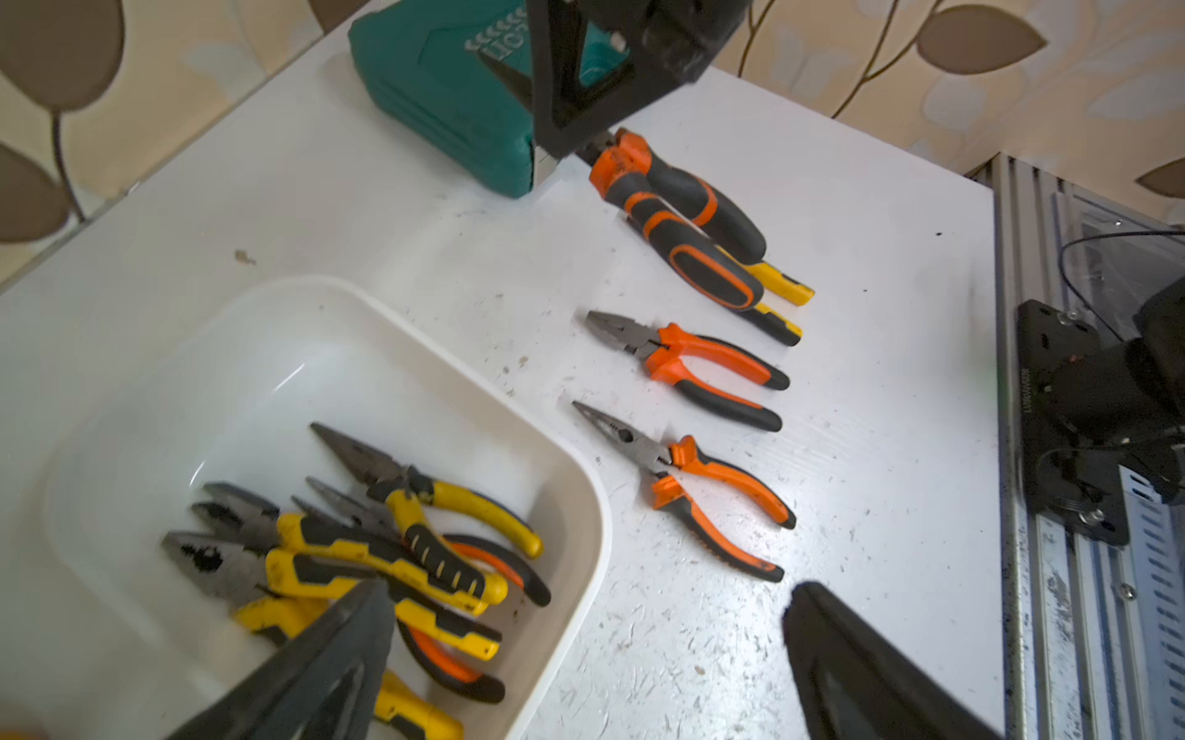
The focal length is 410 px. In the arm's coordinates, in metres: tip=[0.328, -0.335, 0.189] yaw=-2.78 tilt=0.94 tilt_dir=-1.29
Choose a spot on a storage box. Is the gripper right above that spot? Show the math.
Storage box: at (269, 358)
Where the gripper would land: (559, 593)
Error right in the picture ≈ -0.192 m
Error up in the picture ≈ 0.127 m
Picture right, in the arm's axes = (cos(yaw), sin(yaw)) = (cos(-2.78), sin(-2.78)) = (-0.935, -0.354)
Picture up, in the arm's axes = (-sin(yaw), cos(yaw)) = (0.354, -0.935)
Move = error right · picture right + error up · picture up = -0.192 · (-0.935, -0.354) + 0.127 · (0.354, -0.935) = (0.224, -0.051) m
New position = tip + move = (0.328, -0.335) + (0.224, -0.051) = (0.552, -0.386) m
Distance to move = √(0.224² + (-0.051)²) = 0.230 m
Lined up (within 0.02 m)? 0.230 ≥ 0.02, so no
